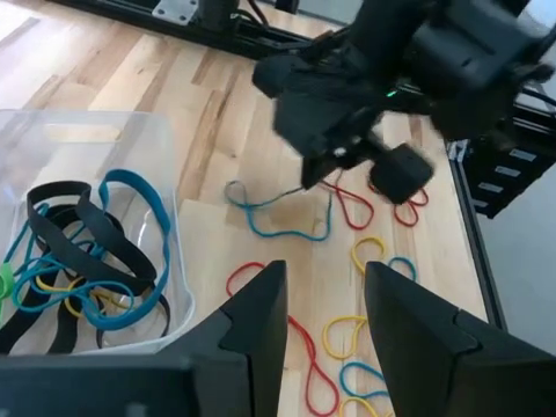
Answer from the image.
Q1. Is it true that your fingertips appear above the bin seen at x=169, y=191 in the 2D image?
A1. no

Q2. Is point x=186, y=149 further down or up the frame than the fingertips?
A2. up

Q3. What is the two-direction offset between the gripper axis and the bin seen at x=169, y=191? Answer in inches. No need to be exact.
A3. left 5 in, down 2 in

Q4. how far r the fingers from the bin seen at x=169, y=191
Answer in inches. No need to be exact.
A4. about 12 in

